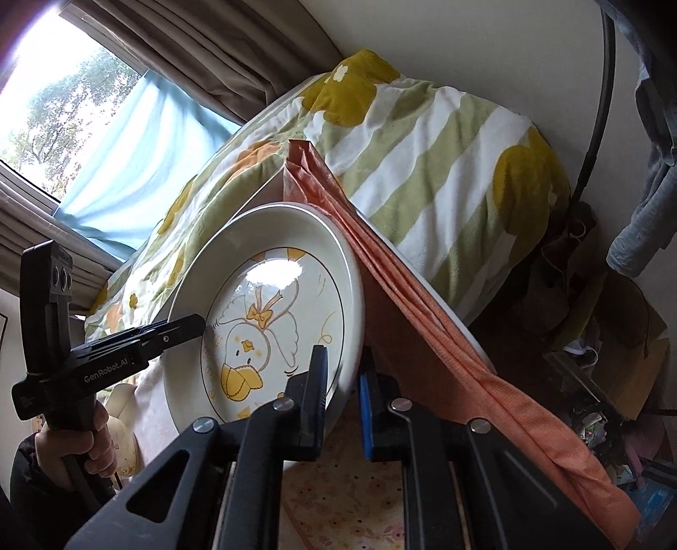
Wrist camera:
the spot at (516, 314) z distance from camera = 23.3 inches
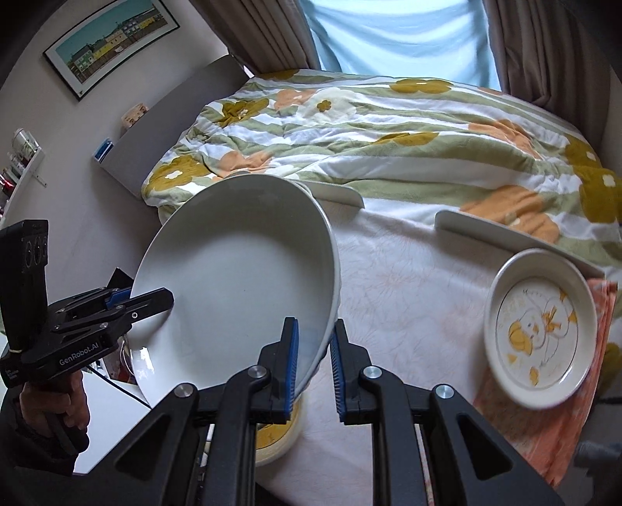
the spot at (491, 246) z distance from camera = 8.7 inches
